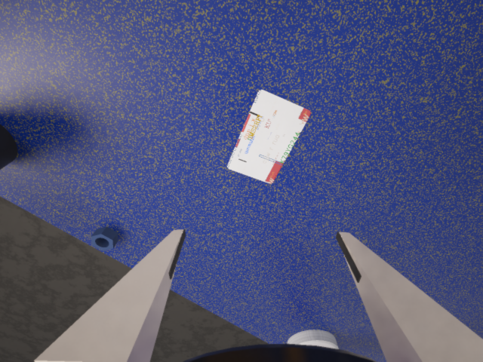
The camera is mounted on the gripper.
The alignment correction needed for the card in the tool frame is 0.013m right and 0.018m up.
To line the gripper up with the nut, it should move 0.178m left and 0.104m down.
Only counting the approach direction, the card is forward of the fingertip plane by 0.120m.
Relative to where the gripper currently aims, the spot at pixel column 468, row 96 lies 0.193m right and 0.056m up.
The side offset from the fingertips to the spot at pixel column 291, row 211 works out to 0.047m right.
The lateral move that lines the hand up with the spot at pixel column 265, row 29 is 0.006m right.
